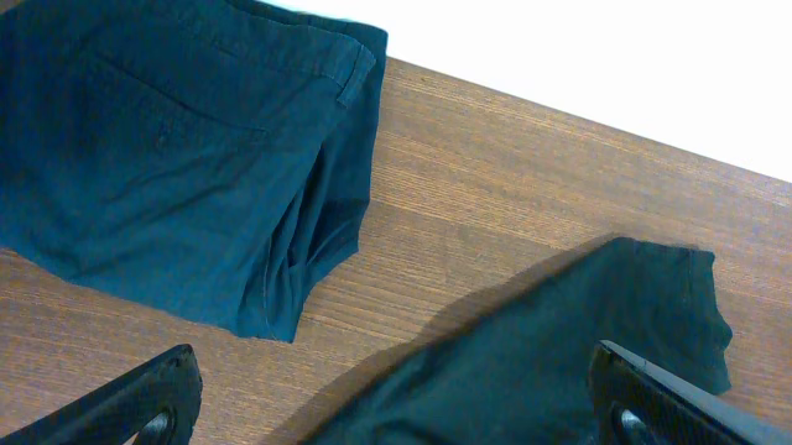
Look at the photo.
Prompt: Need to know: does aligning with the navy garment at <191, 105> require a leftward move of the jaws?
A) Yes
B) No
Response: A

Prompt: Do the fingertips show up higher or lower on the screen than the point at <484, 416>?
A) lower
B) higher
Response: B

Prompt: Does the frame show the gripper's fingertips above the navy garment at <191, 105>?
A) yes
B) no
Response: B

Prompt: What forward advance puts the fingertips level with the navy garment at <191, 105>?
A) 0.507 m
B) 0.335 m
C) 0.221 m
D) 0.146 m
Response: C

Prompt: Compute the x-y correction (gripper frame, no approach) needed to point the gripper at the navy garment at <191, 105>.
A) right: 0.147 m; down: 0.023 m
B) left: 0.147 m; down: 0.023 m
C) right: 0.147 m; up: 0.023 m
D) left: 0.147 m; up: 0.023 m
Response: D

